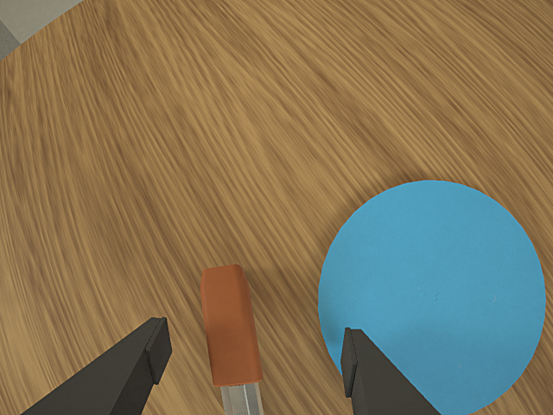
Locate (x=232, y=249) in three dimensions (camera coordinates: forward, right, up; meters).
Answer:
(0.135, -0.017, -0.016)

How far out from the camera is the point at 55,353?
5.03 inches

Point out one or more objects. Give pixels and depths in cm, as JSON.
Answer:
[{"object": "coaster", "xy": [437, 290], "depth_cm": 11.7}, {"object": "plug", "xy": [232, 339], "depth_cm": 11.2}]

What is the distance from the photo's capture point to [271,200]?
14.0 cm

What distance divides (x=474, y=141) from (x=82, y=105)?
0.626 feet

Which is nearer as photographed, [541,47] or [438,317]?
[438,317]

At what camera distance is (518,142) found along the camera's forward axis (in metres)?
0.136

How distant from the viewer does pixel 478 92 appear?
0.481ft

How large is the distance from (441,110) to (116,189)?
0.146 meters

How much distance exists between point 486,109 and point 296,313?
0.121 meters

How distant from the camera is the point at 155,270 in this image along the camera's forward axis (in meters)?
0.135

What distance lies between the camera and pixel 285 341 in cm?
12.2

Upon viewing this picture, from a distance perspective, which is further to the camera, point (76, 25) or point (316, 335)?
point (76, 25)

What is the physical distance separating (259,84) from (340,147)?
48mm

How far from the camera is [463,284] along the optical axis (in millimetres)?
116

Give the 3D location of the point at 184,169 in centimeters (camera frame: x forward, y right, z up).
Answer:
(14.8, -3.8, 1.6)

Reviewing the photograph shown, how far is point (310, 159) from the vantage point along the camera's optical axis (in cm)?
14.3
